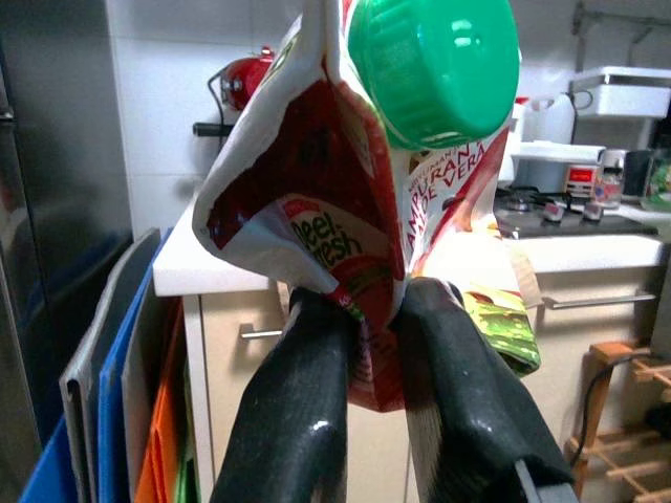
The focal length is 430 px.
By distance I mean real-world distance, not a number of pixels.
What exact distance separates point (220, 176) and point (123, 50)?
38.89 inches

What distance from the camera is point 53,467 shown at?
15.32 inches

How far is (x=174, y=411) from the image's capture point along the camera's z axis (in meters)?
0.55

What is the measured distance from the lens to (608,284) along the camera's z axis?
2.135 feet

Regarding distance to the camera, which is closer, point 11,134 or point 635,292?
point 11,134

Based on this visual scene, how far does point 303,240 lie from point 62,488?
18.07 inches

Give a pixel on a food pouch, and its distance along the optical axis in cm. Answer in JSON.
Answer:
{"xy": [337, 210], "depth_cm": 7.6}

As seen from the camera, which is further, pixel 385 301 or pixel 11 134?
pixel 11 134

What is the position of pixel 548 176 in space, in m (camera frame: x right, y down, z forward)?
(0.484, -0.171, 0.982)

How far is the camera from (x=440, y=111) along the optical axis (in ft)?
0.21

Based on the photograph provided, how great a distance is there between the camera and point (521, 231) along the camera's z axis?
2.146 feet

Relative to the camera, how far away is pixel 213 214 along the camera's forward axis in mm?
73

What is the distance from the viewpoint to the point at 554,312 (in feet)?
2.10

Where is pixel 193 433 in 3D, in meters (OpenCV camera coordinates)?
(-0.184, 0.231, 0.537)

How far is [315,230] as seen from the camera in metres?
0.08

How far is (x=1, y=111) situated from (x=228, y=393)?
396 mm

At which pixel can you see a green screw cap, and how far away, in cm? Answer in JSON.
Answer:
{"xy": [434, 68], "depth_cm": 6.2}

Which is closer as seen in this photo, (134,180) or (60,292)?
(60,292)

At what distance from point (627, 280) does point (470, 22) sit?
0.73m
